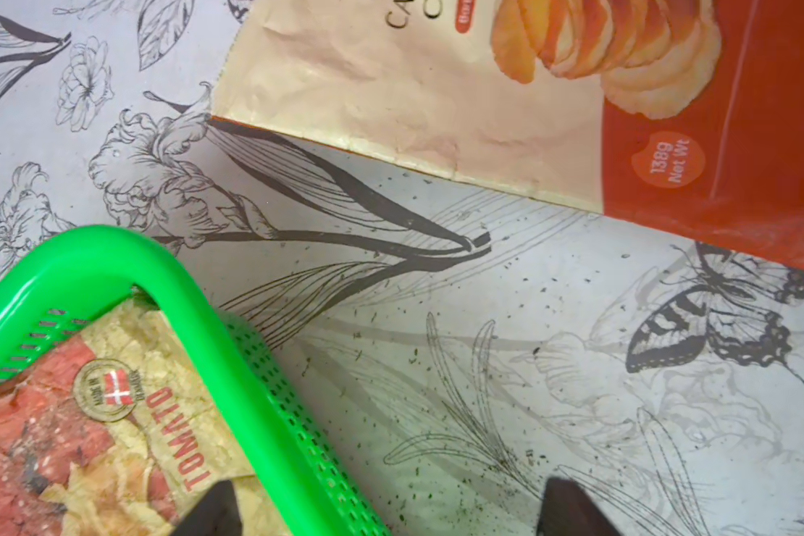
To reach the horizontal middle of the picture, the orange bag at pixel (587, 7) must slide left.
The basket at pixel (80, 272) reaches the orange bag at pixel (587, 7) after moving, by the camera's directions, 219 mm right, 111 mm up and 17 mm forward.
